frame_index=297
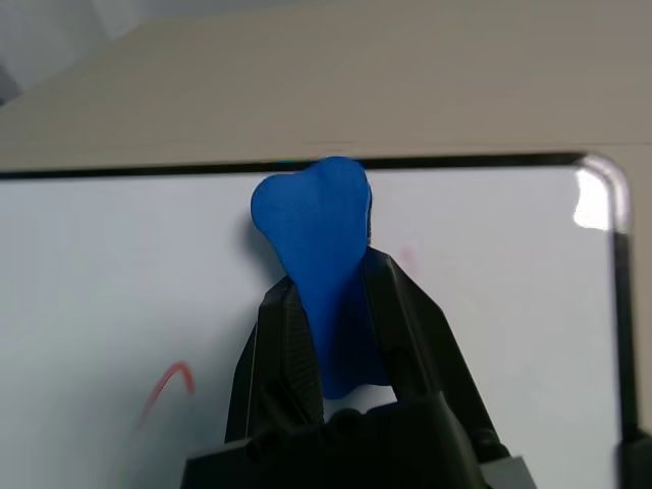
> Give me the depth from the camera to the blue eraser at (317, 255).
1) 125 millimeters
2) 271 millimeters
1
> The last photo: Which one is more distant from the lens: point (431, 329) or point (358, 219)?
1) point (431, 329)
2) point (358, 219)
2
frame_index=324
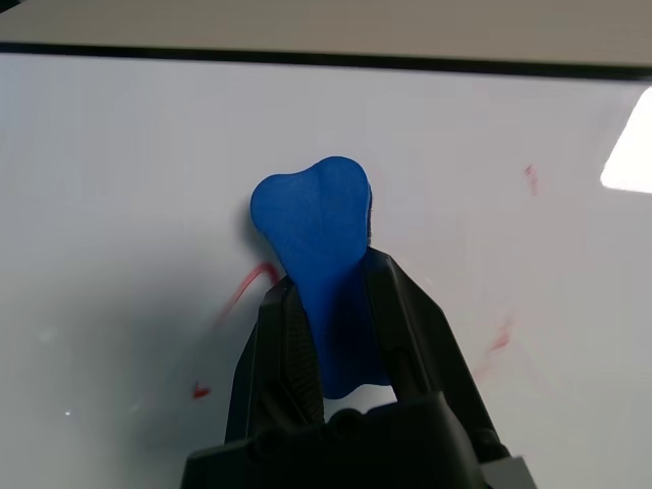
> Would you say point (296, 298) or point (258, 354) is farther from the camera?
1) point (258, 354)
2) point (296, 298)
2
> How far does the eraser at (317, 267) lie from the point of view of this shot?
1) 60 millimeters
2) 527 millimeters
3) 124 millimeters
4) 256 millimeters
3
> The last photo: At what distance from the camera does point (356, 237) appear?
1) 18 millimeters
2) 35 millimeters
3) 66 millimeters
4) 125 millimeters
4
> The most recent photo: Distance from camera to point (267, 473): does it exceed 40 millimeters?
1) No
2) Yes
2
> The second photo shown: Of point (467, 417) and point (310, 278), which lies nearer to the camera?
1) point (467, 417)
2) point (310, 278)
1
